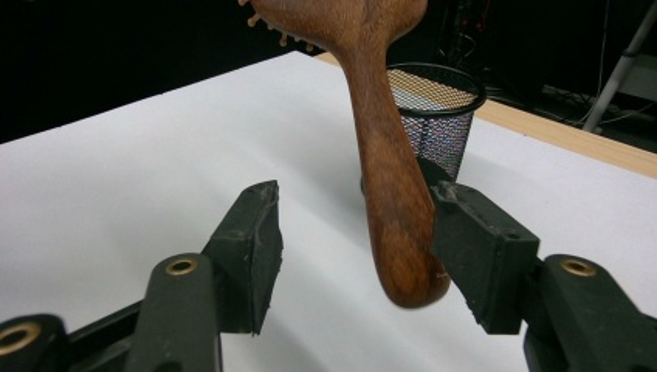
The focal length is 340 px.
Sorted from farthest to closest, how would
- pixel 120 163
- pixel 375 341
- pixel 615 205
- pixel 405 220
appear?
pixel 120 163, pixel 615 205, pixel 375 341, pixel 405 220

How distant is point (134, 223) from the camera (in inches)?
11.01

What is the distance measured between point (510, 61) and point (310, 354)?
1.818m

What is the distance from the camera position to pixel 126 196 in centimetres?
30.7

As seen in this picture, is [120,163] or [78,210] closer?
[78,210]

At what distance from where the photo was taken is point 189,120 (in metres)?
0.411

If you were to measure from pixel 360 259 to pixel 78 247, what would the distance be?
0.219 metres

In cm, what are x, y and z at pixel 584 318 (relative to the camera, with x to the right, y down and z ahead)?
(4.0, 2.1, 5.2)

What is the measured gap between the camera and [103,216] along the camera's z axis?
287mm

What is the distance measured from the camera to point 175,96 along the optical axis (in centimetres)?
46.1

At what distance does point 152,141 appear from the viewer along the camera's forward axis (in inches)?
14.82

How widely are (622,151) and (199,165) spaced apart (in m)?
0.460

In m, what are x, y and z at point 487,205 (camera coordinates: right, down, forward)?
(0.039, 0.005, 0.083)

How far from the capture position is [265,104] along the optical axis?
43.9 cm

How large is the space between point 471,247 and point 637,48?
1.562 meters

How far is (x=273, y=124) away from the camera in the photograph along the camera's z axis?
39.9 cm

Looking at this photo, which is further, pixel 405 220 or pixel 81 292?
pixel 81 292
